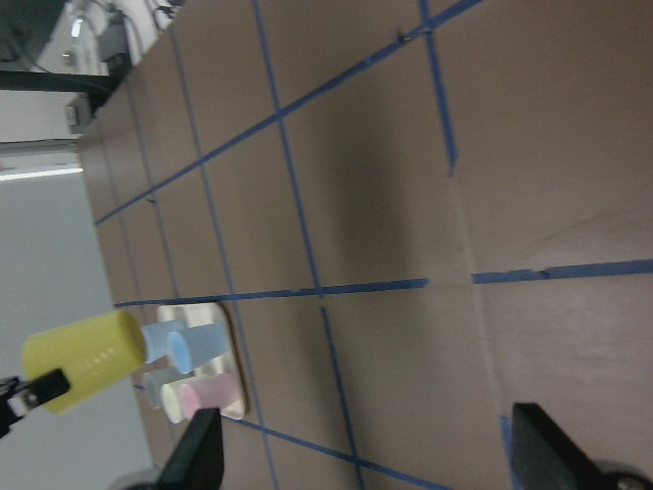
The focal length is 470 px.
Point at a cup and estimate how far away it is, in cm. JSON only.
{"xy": [194, 346], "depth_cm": 80.5}
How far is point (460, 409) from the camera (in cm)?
49.5
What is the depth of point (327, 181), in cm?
57.8
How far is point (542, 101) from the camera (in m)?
0.371
